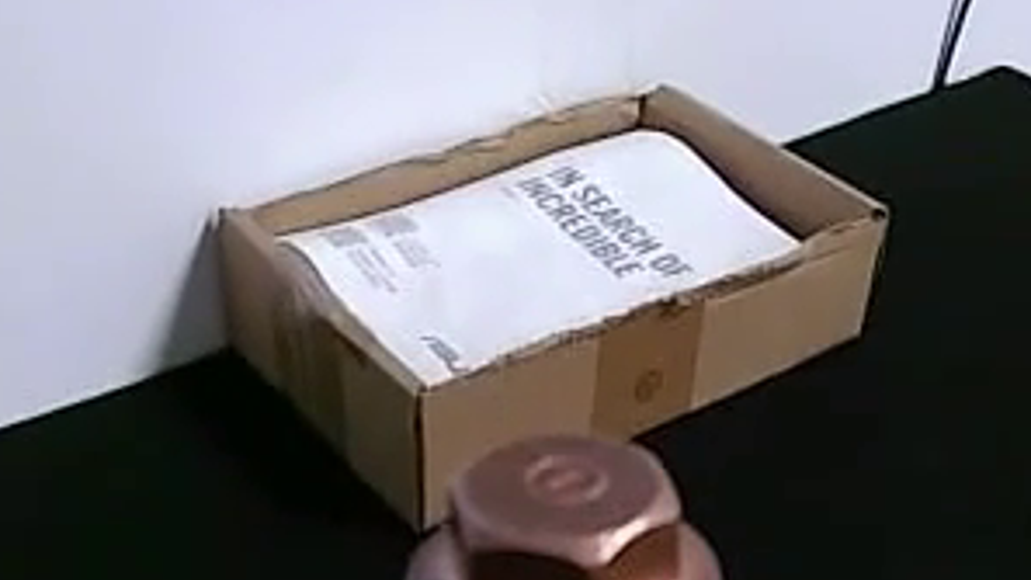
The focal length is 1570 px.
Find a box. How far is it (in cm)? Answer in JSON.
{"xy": [623, 376], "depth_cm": 45.9}
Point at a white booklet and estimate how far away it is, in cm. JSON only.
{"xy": [546, 248], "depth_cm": 48.8}
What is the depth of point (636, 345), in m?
0.457
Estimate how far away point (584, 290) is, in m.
0.472
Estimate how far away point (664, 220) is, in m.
0.510
